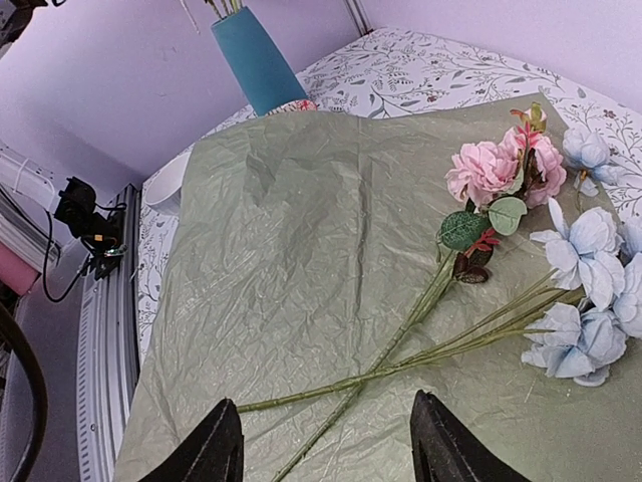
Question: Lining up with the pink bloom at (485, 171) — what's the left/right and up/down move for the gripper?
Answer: right by 13.5 cm, up by 2.8 cm

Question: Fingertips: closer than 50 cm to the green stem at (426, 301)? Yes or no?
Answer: yes

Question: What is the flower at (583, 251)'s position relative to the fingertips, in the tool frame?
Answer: right by 16.9 cm, up by 0.4 cm, forward by 9.6 cm

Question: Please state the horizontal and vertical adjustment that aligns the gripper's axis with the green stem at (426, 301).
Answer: right by 8.4 cm, down by 7.3 cm

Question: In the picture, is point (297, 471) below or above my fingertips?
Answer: below

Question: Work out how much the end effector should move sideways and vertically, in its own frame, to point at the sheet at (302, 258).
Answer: left by 2.2 cm, down by 8.0 cm

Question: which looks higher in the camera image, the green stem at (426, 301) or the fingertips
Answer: the green stem at (426, 301)

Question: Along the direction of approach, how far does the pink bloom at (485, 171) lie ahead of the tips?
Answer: 19.7 cm

